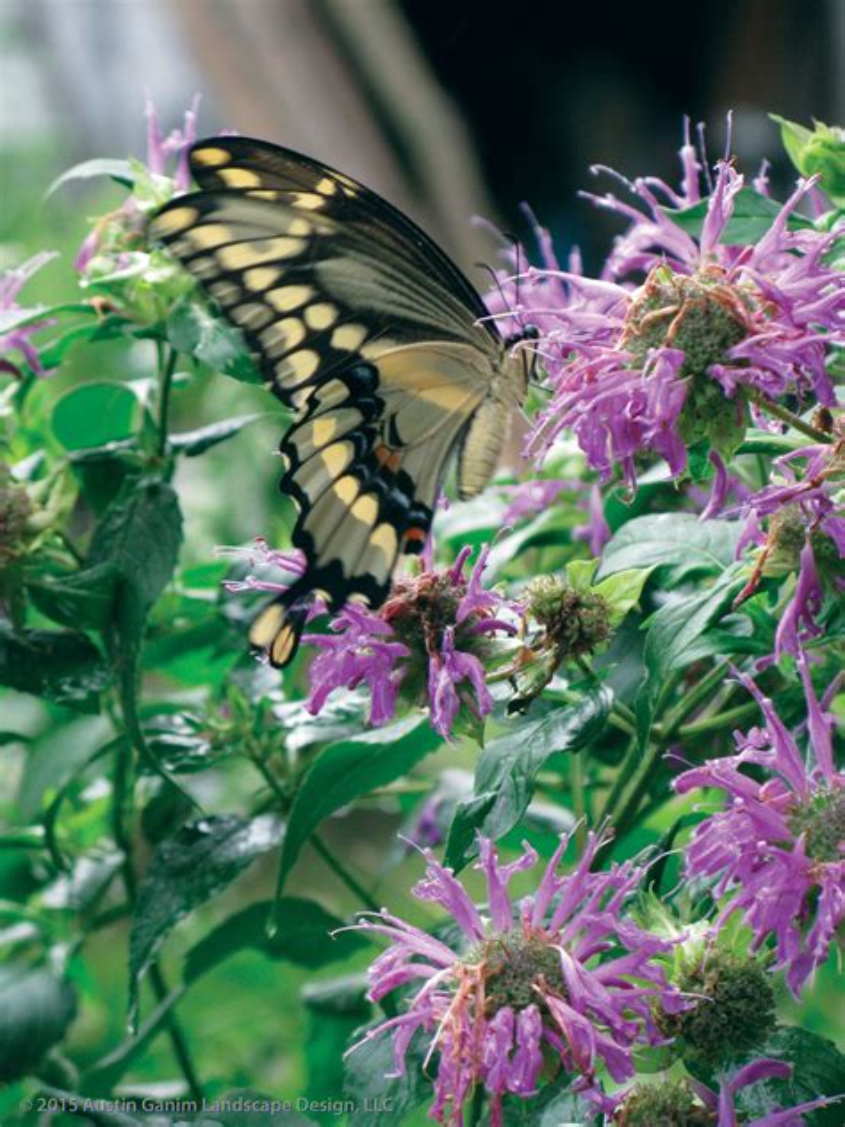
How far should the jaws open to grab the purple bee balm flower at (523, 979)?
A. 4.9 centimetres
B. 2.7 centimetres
A

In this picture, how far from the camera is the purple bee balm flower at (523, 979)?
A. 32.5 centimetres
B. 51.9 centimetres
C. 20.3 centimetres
A

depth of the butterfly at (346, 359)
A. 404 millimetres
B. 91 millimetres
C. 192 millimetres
A

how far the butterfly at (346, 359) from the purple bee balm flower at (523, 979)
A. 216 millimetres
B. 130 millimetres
B

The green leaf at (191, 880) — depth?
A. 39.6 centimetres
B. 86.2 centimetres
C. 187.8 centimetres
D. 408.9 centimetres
A

